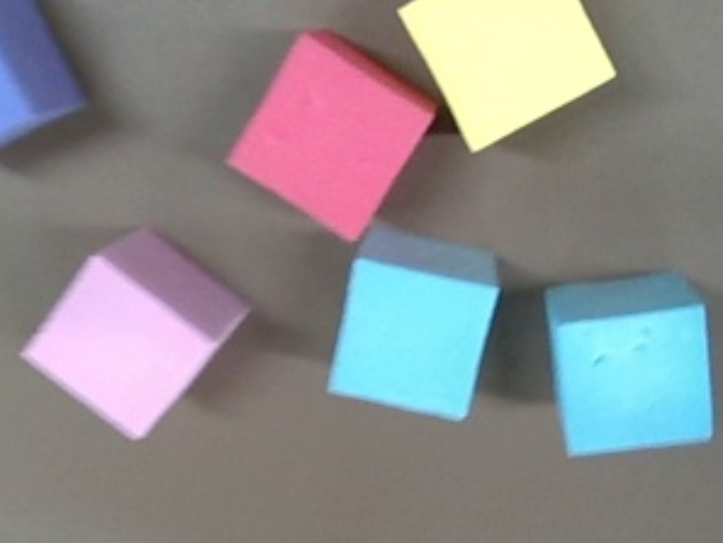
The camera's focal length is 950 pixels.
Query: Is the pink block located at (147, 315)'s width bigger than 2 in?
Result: Yes.
